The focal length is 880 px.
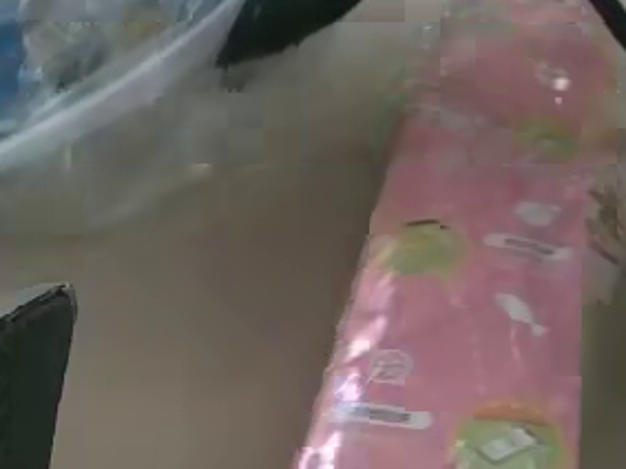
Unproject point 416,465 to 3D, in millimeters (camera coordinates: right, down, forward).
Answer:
(20, 44, 162)

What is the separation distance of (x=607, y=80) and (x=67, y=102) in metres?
0.16

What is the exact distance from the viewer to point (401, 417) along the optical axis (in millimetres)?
171

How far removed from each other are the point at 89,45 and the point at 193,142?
0.196 feet

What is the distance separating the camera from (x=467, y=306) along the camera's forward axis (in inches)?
7.60

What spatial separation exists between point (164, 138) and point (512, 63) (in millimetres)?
110

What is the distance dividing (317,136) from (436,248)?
109 millimetres

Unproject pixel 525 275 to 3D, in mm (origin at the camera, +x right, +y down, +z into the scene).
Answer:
(49, 10, 201)

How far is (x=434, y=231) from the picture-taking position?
213 mm

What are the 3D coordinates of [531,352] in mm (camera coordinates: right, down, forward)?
(46, 25, 182)

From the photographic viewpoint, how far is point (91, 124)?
236 millimetres

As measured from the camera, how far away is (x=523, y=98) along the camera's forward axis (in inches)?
10.17

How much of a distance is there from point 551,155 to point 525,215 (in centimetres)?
2.8

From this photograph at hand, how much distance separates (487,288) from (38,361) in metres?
0.13

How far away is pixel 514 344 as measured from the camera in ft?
0.61

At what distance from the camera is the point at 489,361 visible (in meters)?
0.18

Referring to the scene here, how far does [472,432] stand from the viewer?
0.17 meters

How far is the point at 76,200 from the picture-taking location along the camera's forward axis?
257 mm
